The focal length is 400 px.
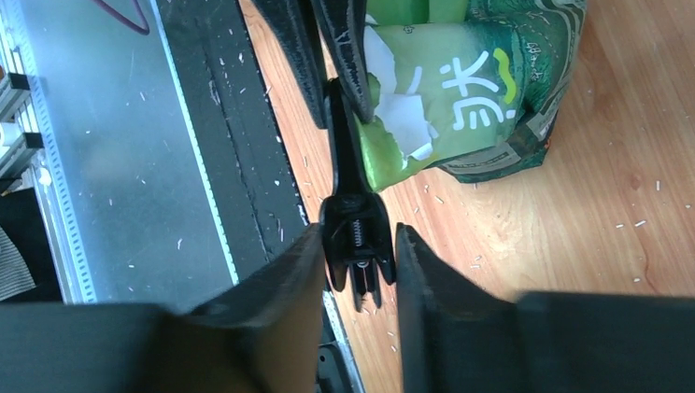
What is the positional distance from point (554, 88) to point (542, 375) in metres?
0.18

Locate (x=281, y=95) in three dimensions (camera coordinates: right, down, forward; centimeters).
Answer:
(-6.5, -10.0, 39.6)

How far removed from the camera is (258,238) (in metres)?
0.43

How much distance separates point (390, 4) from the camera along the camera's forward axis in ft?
0.59

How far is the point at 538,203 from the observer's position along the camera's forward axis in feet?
0.91

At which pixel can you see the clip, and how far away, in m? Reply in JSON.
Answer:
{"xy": [340, 143], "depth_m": 0.136}

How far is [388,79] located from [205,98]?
0.35m

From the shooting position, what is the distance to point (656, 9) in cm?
22.8

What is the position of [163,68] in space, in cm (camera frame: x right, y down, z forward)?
(-22.6, -15.7, 49.2)

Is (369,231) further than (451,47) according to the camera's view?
No

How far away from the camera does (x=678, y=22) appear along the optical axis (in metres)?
0.22

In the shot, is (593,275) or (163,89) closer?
(593,275)

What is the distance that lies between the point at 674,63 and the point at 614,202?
0.09 meters

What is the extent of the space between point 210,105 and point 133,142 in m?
0.17

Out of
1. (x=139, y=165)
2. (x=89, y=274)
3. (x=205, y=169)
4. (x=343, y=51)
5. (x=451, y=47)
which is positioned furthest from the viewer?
(x=89, y=274)

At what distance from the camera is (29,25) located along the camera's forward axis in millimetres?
693

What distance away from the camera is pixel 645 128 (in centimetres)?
23.7

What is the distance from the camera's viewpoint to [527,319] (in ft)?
0.11
